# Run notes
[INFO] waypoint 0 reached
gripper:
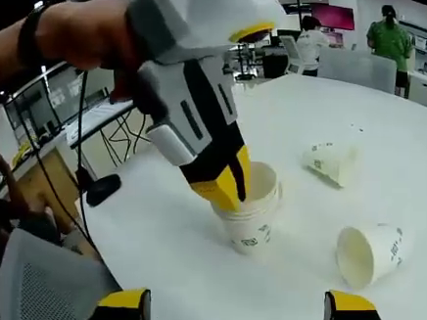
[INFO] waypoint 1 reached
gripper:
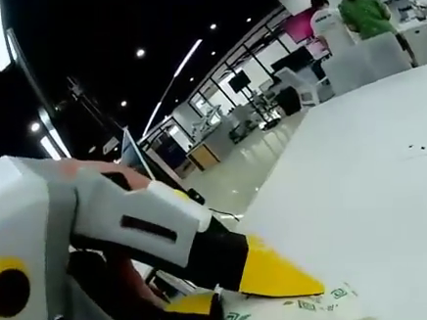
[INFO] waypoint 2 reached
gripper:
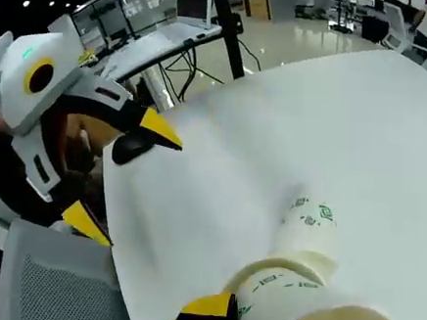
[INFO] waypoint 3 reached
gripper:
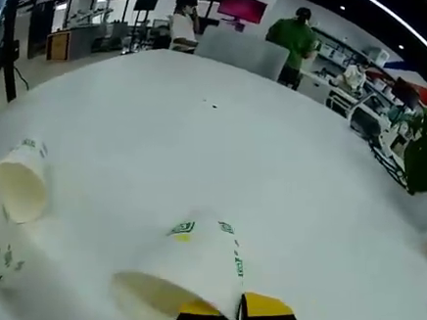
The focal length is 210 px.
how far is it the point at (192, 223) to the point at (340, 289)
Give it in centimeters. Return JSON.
{"value_cm": 18.6}

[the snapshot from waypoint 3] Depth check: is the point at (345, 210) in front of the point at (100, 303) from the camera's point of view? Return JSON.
{"value": false}

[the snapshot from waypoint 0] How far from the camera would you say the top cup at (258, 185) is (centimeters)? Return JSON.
{"value_cm": 21.6}

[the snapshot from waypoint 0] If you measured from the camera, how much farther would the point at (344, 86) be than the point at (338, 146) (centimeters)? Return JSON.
{"value_cm": 50.2}

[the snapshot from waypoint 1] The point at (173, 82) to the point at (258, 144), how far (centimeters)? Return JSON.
{"value_cm": 296.0}

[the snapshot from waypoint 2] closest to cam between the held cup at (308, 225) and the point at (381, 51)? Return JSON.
{"value": "held cup at (308, 225)"}

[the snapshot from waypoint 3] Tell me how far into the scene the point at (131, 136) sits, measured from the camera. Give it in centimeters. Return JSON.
{"value_cm": 28.4}

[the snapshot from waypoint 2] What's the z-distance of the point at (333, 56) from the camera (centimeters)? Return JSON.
{"value_cm": 51.4}

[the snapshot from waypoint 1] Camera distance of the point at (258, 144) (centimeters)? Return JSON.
{"value_cm": 406.0}

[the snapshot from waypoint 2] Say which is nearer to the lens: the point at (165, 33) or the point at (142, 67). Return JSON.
{"value": "point at (142, 67)"}

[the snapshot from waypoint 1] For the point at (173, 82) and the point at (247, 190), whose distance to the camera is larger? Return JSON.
{"value": "point at (173, 82)"}

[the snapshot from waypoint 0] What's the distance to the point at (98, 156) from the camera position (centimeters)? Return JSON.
{"value_cm": 221.5}

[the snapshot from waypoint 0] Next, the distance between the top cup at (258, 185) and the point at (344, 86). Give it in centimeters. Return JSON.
{"value_cm": 89.9}

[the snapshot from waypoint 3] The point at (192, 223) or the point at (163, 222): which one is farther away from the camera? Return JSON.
{"value": "point at (163, 222)"}

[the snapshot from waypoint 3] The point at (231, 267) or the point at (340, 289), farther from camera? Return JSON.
{"value": "point at (340, 289)"}

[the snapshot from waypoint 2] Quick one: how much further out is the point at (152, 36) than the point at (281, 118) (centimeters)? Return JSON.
{"value_cm": 13.6}

